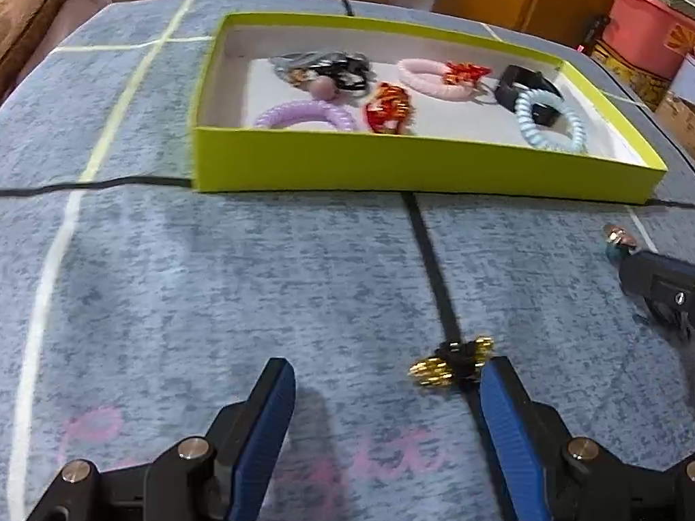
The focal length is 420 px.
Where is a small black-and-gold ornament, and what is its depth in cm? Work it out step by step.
Location: (453, 362)
Edges: (451, 341), (451, 388)
Apparent size = 388 - 341 = 47 px
Physical size ≈ 1.7 cm
Depth = focal length * physical size / apparent size = 420 * 1.7 / 47 = 15.2 cm
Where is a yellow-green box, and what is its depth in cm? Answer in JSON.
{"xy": [418, 169], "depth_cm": 18.5}
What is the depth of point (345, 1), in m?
0.367
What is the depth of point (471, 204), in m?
0.202
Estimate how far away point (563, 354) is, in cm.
16.0
